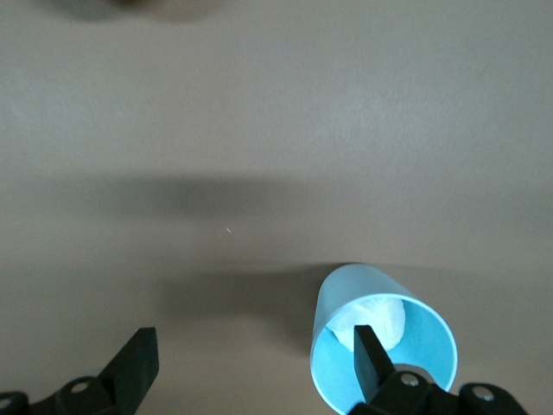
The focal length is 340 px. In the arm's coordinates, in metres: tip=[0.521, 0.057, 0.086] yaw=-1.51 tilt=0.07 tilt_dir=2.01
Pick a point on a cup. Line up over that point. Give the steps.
Cup: pixel (346, 303)
Spot straight below the gripper: (270, 272)
Error right in the image ≈ 0.045 m
Error up in the image ≈ 0.008 m, ignoring height (the point only appears below the landing spot because of the viewpoint)
Image right, in the arm's axes = (cos(yaw), sin(yaw)) = (cos(-1.51), sin(-1.51)) = (0.061, -0.998)
Image up, in the arm's axes = (-sin(yaw), cos(yaw)) = (0.998, 0.061)
Move = error right × image right + error up × image up = 0.045 × (0.061, -0.998) + 0.008 × (0.998, 0.061) = (0.011, -0.044) m
New position = tip + move = (0.521, 0.057) + (0.011, -0.044) = (0.532, 0.013) m
Distance to move = √(0.011² + (-0.044)²) = 0.045 m
Lined up to begin with (within 0.02 m)? 0.045 ≥ 0.02, so no
